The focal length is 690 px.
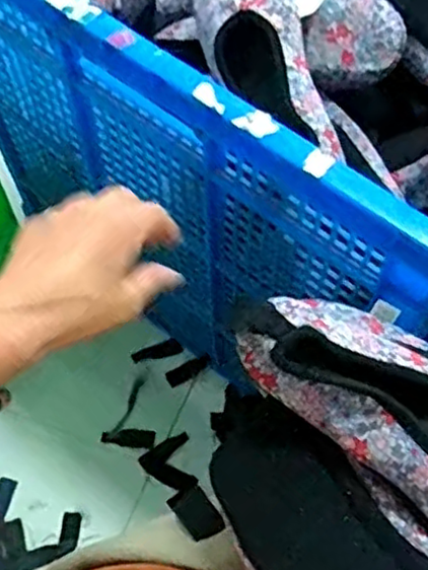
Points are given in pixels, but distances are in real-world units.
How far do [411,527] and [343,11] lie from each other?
1.581 ft

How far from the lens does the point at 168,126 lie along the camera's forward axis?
2.156 feet

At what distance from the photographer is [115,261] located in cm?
37.3

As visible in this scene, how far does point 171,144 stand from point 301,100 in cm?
13.1

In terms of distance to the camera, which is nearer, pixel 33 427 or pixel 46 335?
pixel 46 335

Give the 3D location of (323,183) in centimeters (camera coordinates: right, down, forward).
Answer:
(8.1, -7.5, 51.8)

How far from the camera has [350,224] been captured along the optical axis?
1.854 ft

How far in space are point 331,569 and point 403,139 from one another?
45.5 cm

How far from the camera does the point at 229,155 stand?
2.049 feet

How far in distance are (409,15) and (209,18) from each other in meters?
0.260

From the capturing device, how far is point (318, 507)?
0.418 m

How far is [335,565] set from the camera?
39.6 cm

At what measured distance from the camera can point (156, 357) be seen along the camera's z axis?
103.4 centimetres

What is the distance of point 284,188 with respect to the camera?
23.62 inches

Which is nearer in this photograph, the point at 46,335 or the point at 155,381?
the point at 46,335

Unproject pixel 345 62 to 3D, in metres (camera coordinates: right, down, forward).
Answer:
(0.125, -0.209, 0.672)

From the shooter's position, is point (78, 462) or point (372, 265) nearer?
point (372, 265)

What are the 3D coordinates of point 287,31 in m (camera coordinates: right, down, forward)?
(0.066, -0.222, 0.636)

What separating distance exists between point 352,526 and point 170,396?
60.2 cm

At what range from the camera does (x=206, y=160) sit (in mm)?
651

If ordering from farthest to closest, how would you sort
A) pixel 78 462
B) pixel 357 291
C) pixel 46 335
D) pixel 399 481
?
pixel 78 462 → pixel 357 291 → pixel 399 481 → pixel 46 335

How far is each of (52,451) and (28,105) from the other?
443 mm

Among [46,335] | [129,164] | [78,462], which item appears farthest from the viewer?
[78,462]
